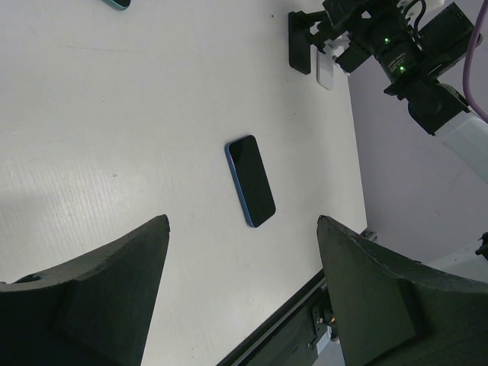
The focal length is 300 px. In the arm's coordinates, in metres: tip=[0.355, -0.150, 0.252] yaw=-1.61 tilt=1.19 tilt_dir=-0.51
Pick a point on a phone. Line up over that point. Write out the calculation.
Phone: pixel (242, 154)
Going straight down, the gripper lands at: (72, 217)
Offset right in the picture ≈ 0.239 m
Offset up in the picture ≈ 0.099 m
Picture right, in the arm's axes = (cos(yaw), sin(yaw)) = (cos(-1.61), sin(-1.61)) = (-0.039, -0.999)
Picture up, in the arm's axes = (-sin(yaw), cos(yaw)) = (0.999, -0.039)
Move = offset right * picture right + offset up * picture up = 0.239 * (-0.039, -0.999) + 0.099 * (0.999, -0.039) = (0.090, -0.243) m
Goal = tip + move = (0.355, -0.150) + (0.090, -0.243) = (0.445, -0.393) m
Distance to move = sqrt(0.090^2 + (-0.243)^2) = 0.259 m
Lined up already (within 0.02 m)? 0.259 >= 0.02, so no
